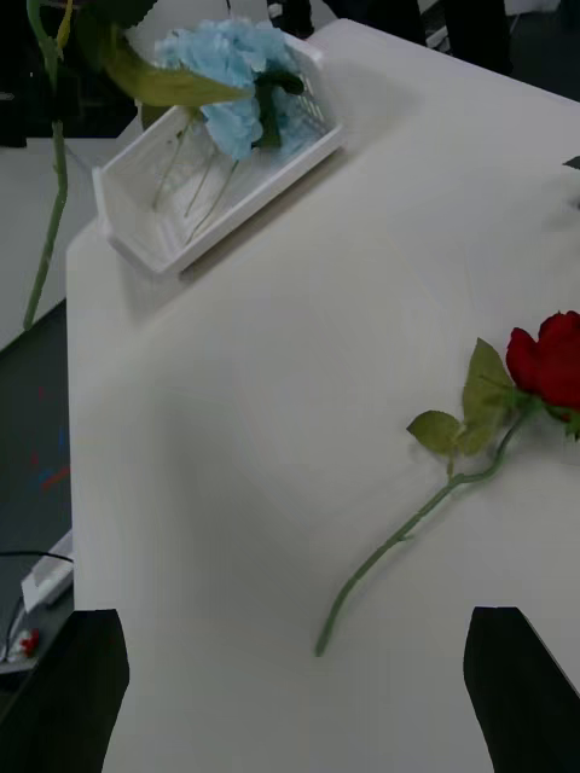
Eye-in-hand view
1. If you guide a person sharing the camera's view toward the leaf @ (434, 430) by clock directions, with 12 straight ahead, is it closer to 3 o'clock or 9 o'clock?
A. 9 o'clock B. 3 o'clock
B
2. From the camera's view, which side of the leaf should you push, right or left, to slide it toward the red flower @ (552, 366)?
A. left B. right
A
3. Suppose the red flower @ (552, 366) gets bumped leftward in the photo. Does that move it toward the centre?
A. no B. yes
B
